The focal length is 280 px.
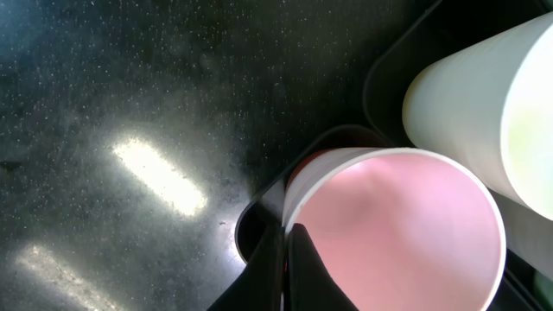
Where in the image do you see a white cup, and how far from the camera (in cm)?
(484, 112), 9.1 cm

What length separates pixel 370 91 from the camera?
16.7 cm

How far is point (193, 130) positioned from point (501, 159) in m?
0.141

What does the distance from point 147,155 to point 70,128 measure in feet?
0.150

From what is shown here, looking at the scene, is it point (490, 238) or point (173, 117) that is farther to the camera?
point (173, 117)

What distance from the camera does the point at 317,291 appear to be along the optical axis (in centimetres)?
6.3

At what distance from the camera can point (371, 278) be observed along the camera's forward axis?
0.415ft

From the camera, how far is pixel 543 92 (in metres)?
0.086

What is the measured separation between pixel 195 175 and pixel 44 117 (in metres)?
0.091

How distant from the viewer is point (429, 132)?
0.129 m

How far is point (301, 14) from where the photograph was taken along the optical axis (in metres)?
0.158

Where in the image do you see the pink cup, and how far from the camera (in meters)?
(406,233), 0.128 meters

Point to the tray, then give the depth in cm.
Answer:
(390, 60), 16.5 cm

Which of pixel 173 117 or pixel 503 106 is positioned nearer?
pixel 503 106

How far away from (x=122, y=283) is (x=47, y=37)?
15.1cm

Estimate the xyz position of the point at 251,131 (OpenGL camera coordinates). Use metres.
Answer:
(-0.011, 0.014, -0.167)

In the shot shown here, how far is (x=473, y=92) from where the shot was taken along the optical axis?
98mm

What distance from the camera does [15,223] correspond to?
6.57 inches

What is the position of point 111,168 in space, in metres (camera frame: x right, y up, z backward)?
(-0.095, -0.007, -0.165)

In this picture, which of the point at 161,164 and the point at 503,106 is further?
the point at 161,164
